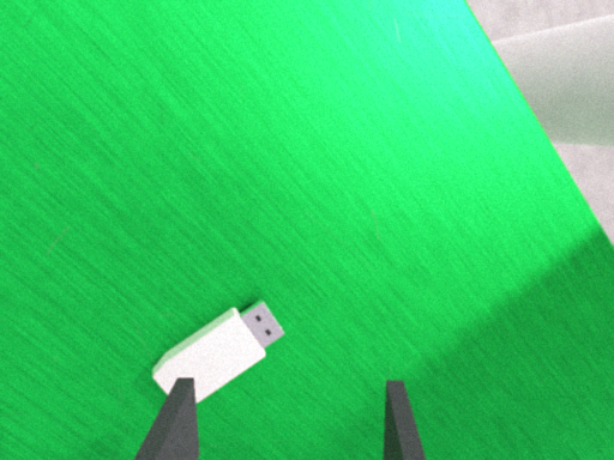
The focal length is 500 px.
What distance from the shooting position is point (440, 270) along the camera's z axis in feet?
0.603

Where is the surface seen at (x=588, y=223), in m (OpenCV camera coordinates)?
(0.112, -0.003, 0.197)

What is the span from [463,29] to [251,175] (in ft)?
0.282

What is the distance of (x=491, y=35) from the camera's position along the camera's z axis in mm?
1089

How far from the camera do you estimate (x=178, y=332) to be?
16.3 centimetres

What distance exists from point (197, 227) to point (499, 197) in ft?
0.360

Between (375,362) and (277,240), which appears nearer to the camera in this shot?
(277,240)

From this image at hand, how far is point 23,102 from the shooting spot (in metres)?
0.137

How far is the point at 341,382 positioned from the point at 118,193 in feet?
0.337

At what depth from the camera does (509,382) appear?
20.5cm

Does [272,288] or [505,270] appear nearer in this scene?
[272,288]

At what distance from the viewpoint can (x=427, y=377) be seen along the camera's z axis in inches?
7.61

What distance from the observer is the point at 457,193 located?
0.179 meters

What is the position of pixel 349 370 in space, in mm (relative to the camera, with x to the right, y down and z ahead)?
(16, 52, 183)

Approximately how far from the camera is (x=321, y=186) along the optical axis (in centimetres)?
16.5

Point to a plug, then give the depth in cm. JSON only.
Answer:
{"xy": [220, 350], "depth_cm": 16.0}

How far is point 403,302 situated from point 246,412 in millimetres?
69
